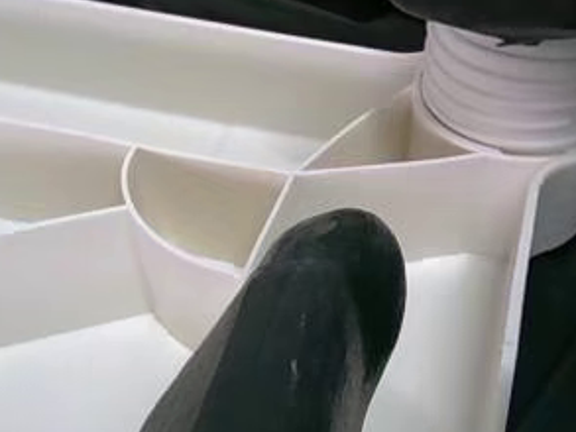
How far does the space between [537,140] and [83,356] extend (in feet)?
0.357

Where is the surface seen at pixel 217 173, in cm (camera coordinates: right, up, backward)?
(-1.5, 0.9, -18.2)

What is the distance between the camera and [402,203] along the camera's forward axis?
18.4 centimetres

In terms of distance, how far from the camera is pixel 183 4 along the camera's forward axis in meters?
0.277

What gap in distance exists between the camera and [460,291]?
0.181 m

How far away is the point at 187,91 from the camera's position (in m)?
0.228

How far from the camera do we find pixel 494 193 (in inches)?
7.07

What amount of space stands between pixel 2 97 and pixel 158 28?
0.051 m

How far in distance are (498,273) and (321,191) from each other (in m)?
0.046

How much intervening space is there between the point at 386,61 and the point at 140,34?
66 mm

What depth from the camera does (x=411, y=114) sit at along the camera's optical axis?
0.652 feet

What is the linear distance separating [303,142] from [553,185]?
0.240 ft

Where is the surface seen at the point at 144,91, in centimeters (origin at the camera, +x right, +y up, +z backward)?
(-3.8, 3.5, -23.1)

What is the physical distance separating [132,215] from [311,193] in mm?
39

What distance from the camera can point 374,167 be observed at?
7.18 inches

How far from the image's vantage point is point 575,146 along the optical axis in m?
0.177

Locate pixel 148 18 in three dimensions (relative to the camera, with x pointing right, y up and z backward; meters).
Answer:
(-0.036, 0.052, -0.219)

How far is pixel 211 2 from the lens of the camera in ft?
0.909
